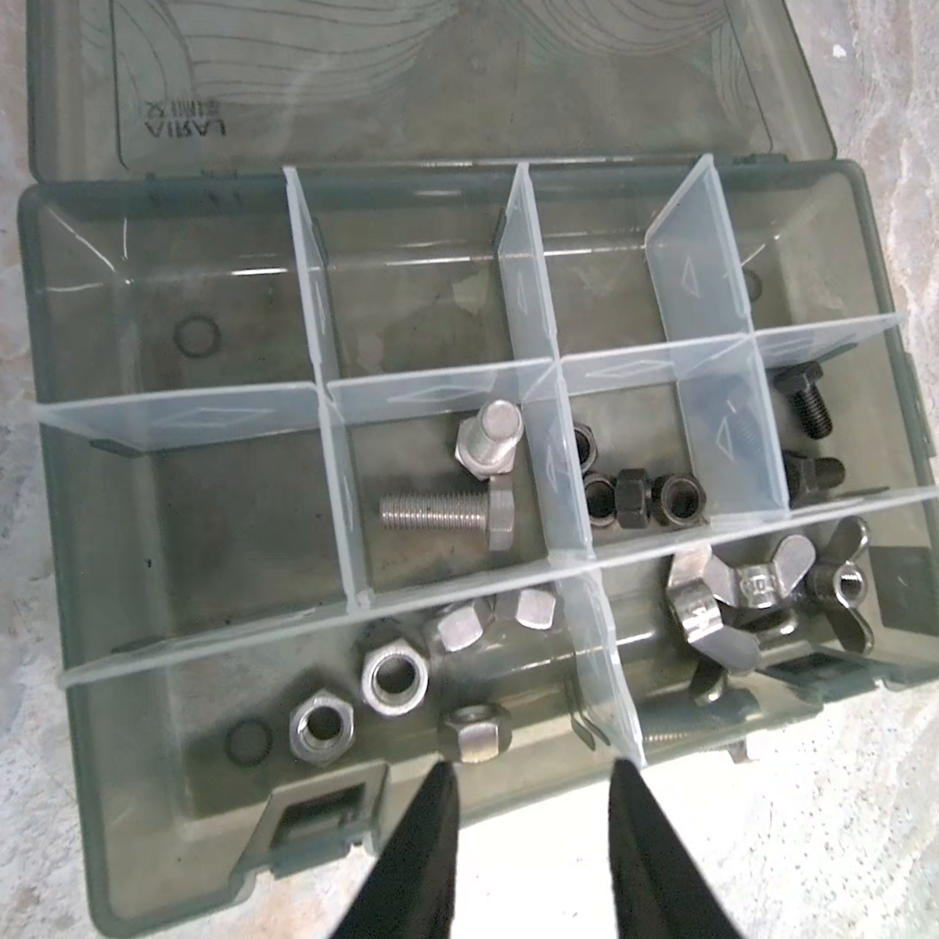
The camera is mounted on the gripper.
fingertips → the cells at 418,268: 0.19 meters
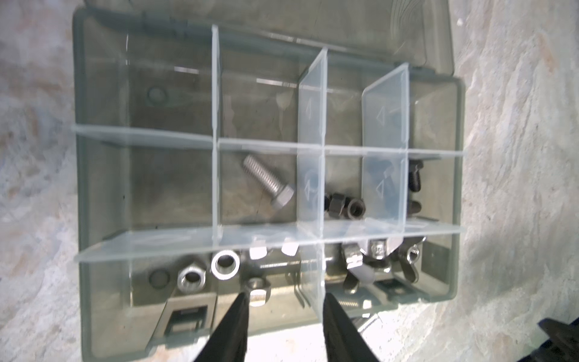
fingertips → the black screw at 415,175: 0.20 meters
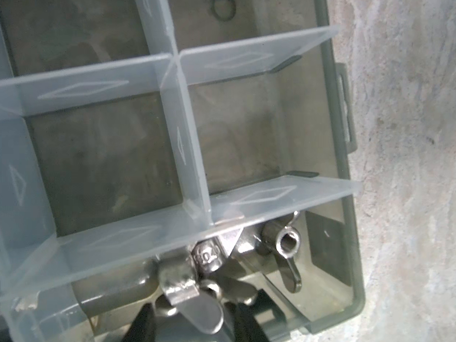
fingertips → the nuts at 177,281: 0.04 meters
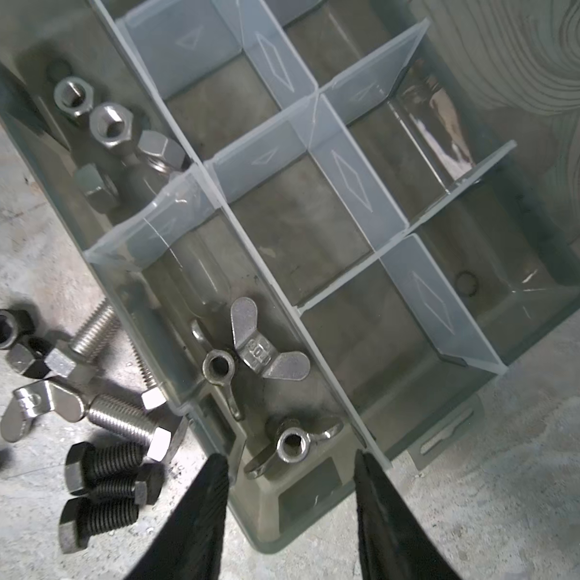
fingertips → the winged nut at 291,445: 0.09 meters
